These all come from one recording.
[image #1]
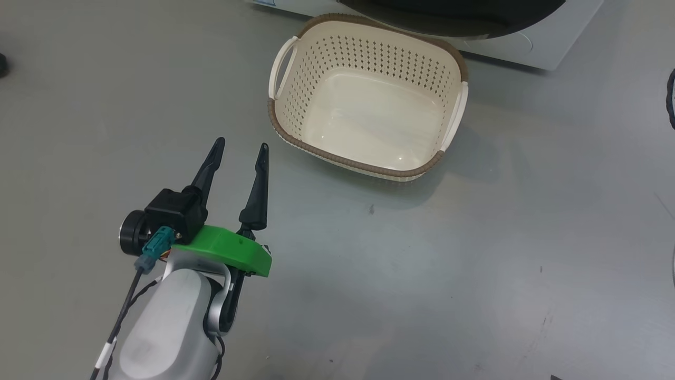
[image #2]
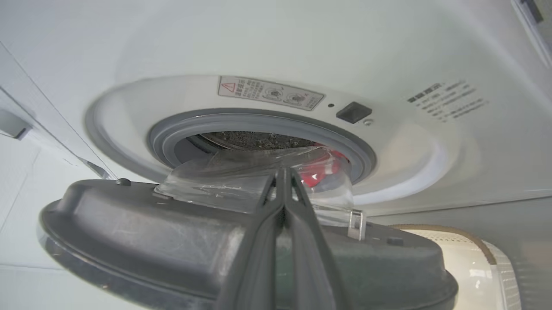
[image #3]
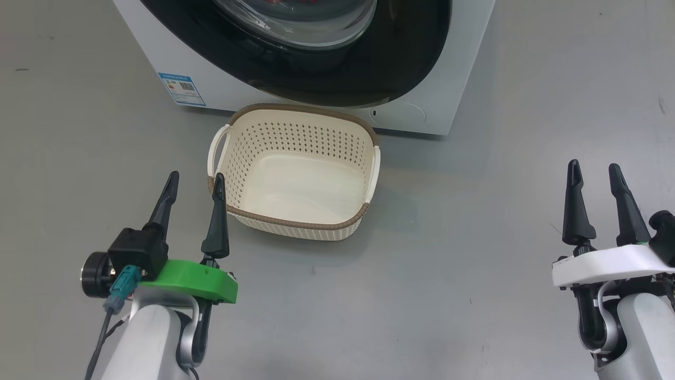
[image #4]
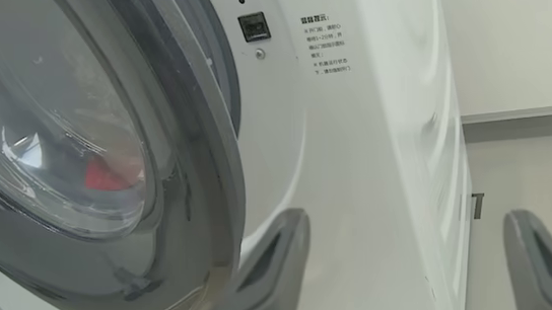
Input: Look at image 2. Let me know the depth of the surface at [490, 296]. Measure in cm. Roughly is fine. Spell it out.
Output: thirty-five centimetres
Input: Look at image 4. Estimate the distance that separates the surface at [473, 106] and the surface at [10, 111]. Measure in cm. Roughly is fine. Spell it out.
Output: seventy-three centimetres
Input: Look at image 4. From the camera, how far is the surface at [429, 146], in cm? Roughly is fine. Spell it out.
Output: forty-seven centimetres
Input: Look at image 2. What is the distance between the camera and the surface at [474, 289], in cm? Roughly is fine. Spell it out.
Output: thirty-seven centimetres
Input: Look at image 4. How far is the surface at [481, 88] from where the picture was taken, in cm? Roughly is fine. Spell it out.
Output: eighty-eight centimetres
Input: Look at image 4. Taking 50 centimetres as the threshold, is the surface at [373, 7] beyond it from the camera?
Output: no
